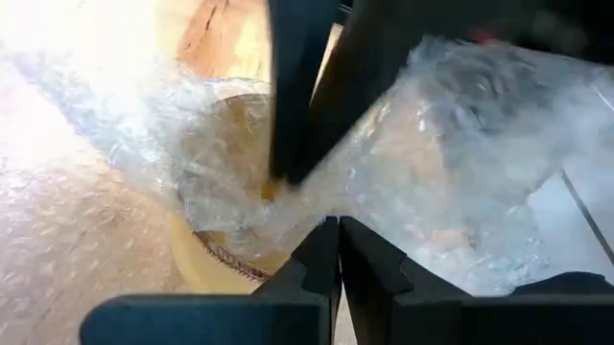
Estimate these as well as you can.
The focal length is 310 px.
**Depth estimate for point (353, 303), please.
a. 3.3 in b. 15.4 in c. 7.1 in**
a

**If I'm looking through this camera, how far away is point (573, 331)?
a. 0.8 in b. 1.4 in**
b

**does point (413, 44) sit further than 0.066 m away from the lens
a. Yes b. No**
a

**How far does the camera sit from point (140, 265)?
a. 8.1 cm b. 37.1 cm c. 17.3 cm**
c

